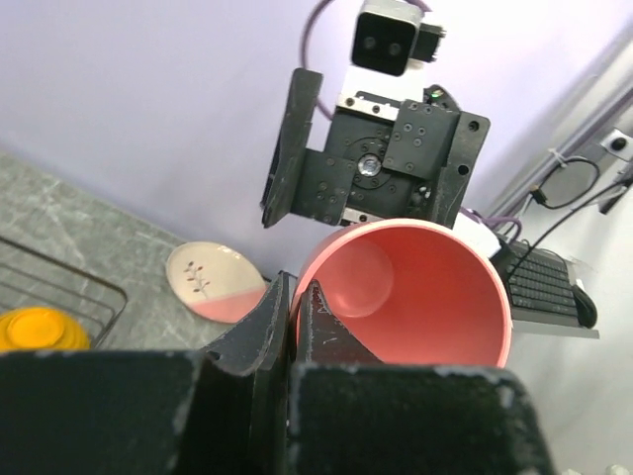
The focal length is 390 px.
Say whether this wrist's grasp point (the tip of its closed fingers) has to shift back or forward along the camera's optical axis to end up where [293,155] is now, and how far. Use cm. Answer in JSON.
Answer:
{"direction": "forward", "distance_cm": 9.4}

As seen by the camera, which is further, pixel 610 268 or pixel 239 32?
pixel 610 268

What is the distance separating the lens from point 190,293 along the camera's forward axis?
0.717 metres

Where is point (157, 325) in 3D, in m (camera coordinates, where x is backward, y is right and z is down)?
(-0.640, -0.261, 0.141)

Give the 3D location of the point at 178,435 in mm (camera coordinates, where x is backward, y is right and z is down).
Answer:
(-33, -12, 17)

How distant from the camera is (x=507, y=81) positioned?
0.698 m

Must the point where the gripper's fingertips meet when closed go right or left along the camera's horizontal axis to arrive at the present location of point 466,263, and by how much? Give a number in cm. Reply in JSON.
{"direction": "right", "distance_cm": 6.4}

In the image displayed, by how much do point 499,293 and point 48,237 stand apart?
2.385ft

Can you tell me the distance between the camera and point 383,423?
0.030 meters

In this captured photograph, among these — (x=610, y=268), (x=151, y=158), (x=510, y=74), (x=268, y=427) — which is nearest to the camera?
(x=268, y=427)

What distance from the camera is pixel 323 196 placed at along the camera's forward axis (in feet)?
0.950

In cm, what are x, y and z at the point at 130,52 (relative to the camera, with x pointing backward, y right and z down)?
(-66.0, -31.9, -32.2)

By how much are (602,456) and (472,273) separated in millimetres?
1853

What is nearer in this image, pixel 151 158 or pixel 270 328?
pixel 270 328

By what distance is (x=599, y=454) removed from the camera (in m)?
1.449

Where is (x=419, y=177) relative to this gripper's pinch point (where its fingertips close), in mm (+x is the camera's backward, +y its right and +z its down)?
(-130, 81, -63)

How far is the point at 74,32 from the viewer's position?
64.4cm

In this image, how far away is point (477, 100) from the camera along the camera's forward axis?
0.719 m

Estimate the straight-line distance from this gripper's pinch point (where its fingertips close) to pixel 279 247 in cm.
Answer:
74.0

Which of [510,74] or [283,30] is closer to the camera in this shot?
[283,30]

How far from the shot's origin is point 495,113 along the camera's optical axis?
0.732m

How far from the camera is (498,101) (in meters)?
0.719

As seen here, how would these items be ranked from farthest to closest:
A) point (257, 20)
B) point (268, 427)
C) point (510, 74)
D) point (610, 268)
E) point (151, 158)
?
1. point (610, 268)
2. point (151, 158)
3. point (510, 74)
4. point (257, 20)
5. point (268, 427)

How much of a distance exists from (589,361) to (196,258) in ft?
3.958

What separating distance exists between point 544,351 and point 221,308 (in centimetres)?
101.1

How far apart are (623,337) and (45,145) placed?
5.079 ft

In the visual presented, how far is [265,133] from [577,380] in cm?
124.7
